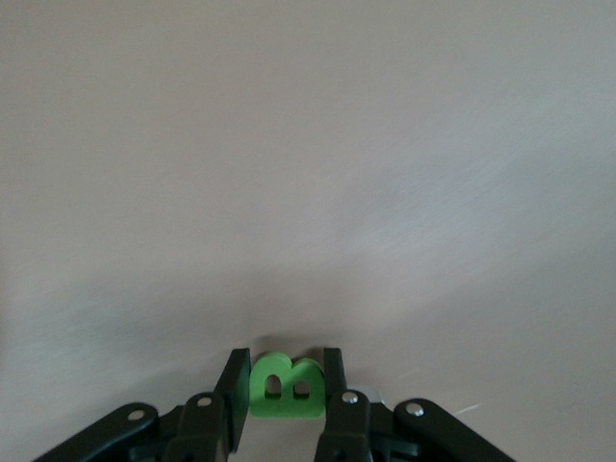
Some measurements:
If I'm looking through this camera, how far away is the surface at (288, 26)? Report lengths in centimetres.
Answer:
19 cm.
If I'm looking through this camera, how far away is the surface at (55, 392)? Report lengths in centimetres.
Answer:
17 cm.
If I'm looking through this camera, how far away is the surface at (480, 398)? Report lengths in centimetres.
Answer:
17 cm.
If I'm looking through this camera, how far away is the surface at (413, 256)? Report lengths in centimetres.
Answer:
18 cm.
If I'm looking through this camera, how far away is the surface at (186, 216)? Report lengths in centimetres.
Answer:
18 cm.
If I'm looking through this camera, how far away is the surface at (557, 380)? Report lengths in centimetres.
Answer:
17 cm.
